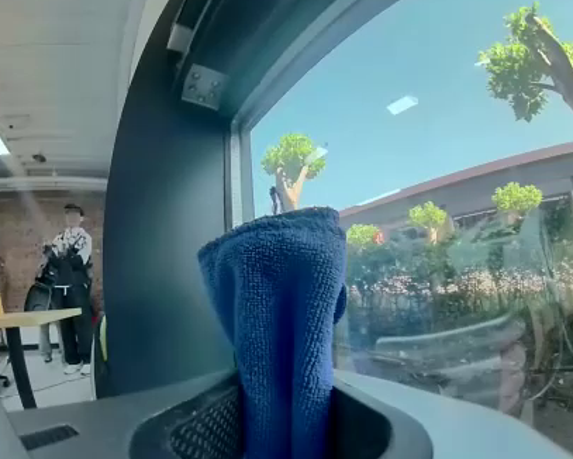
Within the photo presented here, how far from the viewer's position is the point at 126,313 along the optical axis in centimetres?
14.4

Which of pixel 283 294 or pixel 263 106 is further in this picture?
pixel 263 106

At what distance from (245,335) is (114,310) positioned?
14.7 cm

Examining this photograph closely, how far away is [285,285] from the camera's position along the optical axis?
0.077m

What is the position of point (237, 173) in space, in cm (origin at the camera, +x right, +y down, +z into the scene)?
(-5.5, -6.4, 23.8)

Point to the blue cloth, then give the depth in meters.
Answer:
(276,335), 0.071 meters

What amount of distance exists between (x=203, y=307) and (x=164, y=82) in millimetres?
253

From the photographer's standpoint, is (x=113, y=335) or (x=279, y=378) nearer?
(x=279, y=378)

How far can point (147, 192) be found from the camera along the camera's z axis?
17.7cm

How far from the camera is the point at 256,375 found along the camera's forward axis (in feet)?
0.226

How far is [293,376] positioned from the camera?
0.214 ft

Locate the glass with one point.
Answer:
(508, 195)

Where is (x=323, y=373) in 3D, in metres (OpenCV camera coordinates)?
(0.013, 0.050, 0.064)

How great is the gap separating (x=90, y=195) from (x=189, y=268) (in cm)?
418.3

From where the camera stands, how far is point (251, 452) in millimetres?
65

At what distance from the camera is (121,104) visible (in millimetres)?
1845

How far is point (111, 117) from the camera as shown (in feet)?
6.684

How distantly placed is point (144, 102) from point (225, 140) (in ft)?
0.325

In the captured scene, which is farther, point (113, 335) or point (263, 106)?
point (263, 106)
